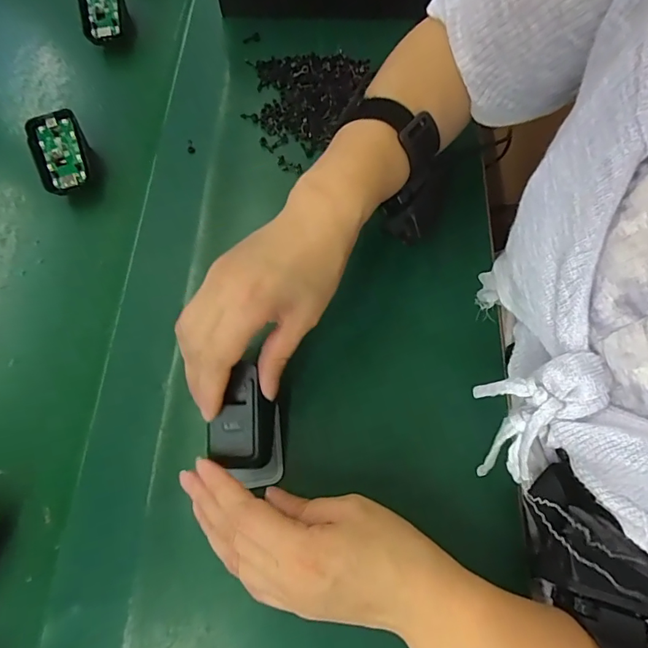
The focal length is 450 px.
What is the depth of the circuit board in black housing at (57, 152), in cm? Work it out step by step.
Endpoints: (47, 114), (73, 189)
Real size ≈ 7.0 cm
Size in the image = √((73 - 47)² + (189 - 114)²) = 79 px
Depth = focal length · real size / size in the image = 450 · 7.0 / 79 = 39.9 cm
